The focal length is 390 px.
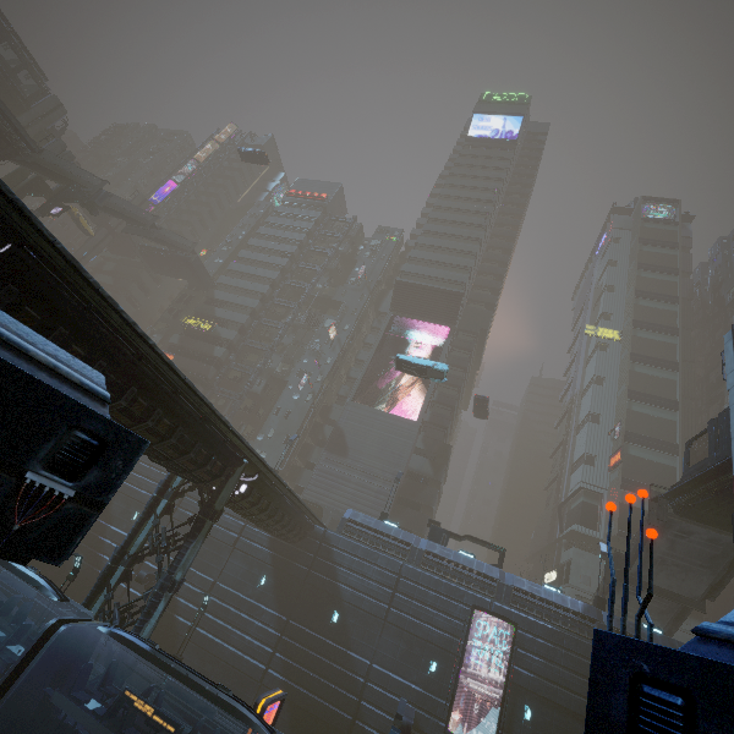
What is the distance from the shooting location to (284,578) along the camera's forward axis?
2741 centimetres

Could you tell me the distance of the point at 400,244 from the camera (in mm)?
66892

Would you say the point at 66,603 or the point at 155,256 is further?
the point at 155,256

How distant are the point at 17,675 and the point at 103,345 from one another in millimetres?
10139

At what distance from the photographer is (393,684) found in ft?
76.7

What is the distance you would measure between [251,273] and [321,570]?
150 feet

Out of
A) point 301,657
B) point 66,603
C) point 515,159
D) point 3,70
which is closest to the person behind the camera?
point 301,657

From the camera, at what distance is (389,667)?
78.8ft

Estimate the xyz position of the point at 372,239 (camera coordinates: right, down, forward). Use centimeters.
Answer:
(81, -2144, 6564)

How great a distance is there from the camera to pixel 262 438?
47.3 metres

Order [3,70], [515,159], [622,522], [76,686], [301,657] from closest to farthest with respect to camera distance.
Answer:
[76,686], [301,657], [622,522], [3,70], [515,159]

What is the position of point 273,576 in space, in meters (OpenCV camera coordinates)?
(-6.66, 14.82, 27.54)

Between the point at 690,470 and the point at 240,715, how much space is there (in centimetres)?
2568

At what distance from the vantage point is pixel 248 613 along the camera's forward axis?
26.3 m

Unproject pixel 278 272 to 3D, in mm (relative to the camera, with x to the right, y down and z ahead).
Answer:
(-13577, -14434, 59319)

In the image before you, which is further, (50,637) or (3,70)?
(3,70)

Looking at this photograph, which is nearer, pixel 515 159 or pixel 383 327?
pixel 383 327

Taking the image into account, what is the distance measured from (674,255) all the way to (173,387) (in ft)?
247

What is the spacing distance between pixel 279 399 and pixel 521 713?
3782cm

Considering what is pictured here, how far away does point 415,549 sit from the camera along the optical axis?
27.7 m

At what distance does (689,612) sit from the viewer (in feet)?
93.6

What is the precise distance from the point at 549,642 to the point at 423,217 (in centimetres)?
6450

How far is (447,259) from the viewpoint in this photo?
54.4 meters
